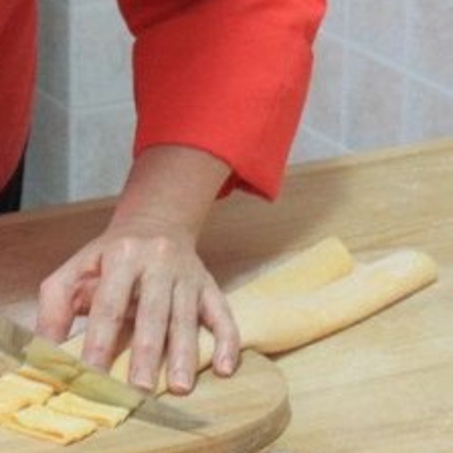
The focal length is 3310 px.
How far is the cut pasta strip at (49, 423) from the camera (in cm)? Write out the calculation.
Edge pixels: (0, 422), (98, 429)
Real size: about 5.6 cm
Size in pixels = sqrt((98 - 0)^2 + (429 - 422)^2) = 98 px
Depth = focal length * real size / size in pixels = 3310 * 5.6 / 98 = 189.1 cm
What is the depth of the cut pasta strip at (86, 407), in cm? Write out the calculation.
Edge pixels: (47, 399), (124, 422)
Real size: about 4.6 cm
Size in pixels = sqrt((124 - 47)^2 + (422 - 399)^2) = 80 px
Depth = focal length * real size / size in pixels = 3310 * 4.6 / 80 = 190.3 cm
